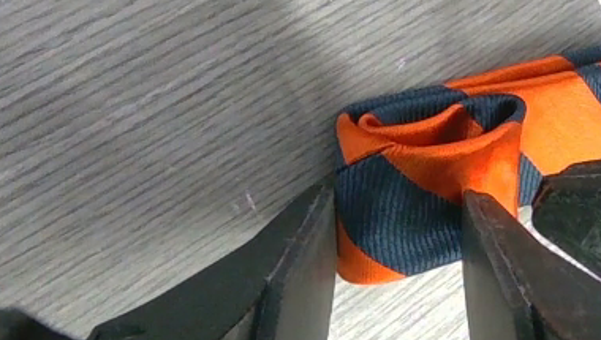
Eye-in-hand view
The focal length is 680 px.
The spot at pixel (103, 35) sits 0.122 metres from the camera.
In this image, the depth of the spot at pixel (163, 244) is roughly 0.143 metres.
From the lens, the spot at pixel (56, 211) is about 0.132 metres away.
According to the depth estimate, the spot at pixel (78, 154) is 0.129 metres from the camera.
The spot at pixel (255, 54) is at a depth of 0.134 metres.
